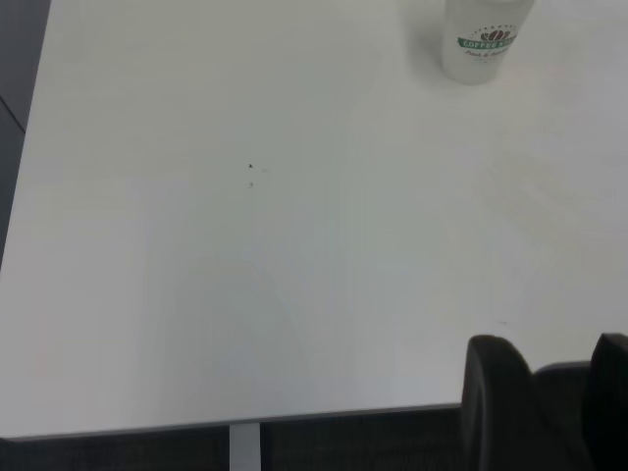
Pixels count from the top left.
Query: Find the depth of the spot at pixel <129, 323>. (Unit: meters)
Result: 0.508
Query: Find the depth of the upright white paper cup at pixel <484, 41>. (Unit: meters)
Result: 0.554
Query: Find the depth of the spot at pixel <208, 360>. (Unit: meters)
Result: 0.494
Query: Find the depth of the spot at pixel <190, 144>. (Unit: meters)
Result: 0.586
